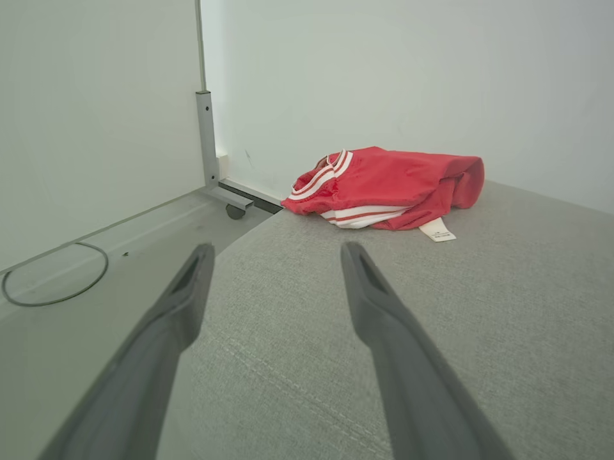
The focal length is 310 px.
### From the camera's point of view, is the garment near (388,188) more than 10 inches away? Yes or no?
yes

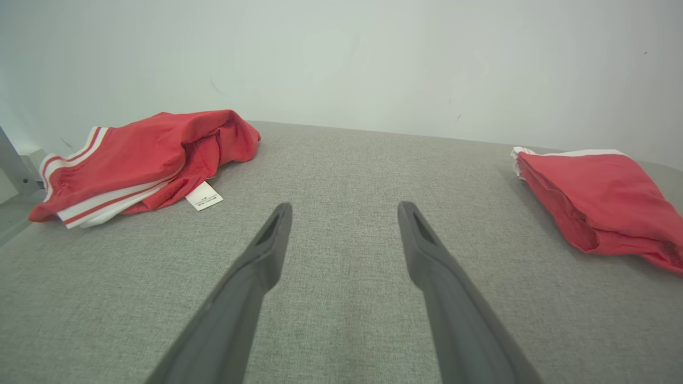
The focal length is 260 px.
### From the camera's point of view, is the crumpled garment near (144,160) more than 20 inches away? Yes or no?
no

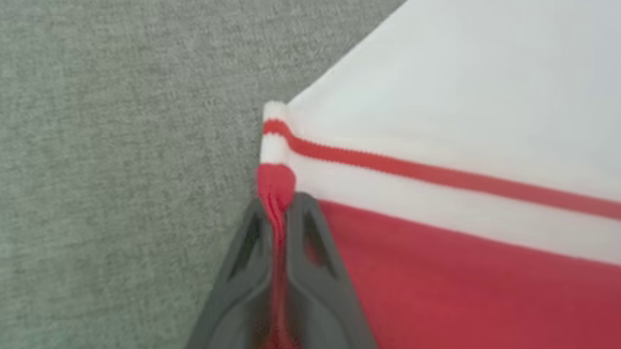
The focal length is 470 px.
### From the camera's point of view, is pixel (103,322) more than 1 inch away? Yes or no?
yes

